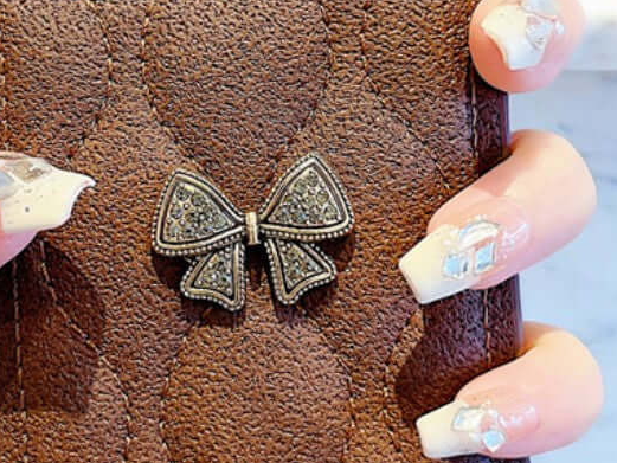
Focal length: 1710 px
the rhinestone bow charm at (265, 226) len (inches) ... 1.1
straight-line distance the brown leather phone case at (230, 77) to the rhinestone bow charm at (265, 226) (inches) ... 0.8
